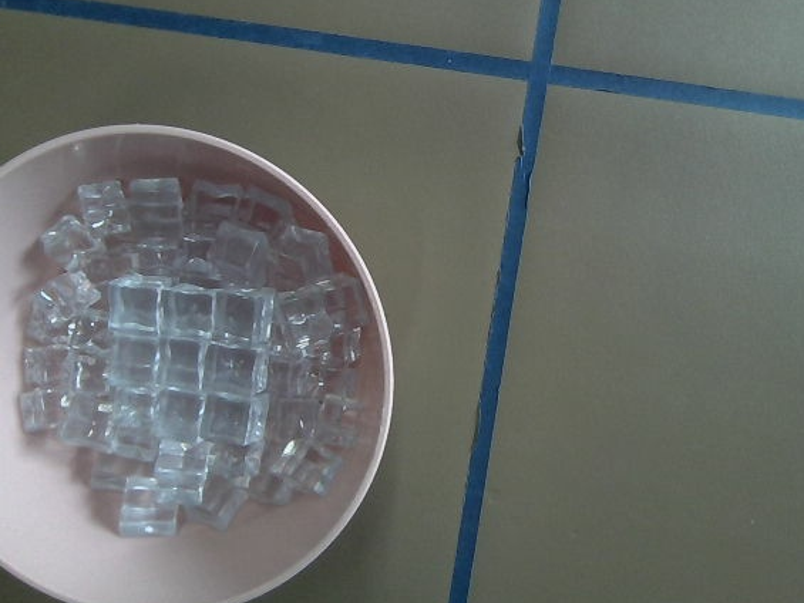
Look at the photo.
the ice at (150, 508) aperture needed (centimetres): 2.5
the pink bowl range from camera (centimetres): 29.4
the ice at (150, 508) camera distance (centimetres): 31.3
